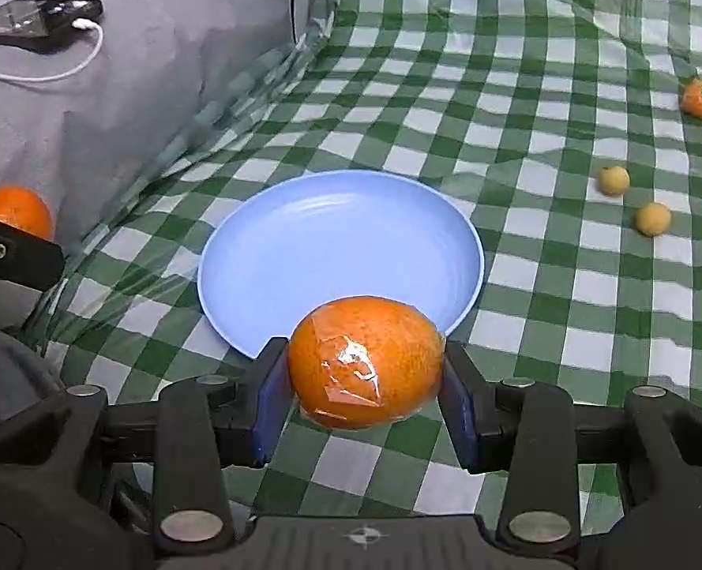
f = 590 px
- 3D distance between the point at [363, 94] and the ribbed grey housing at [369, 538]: 58.7 centimetres
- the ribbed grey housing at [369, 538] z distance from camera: 6.0 centimetres
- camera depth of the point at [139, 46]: 47.1 centimetres
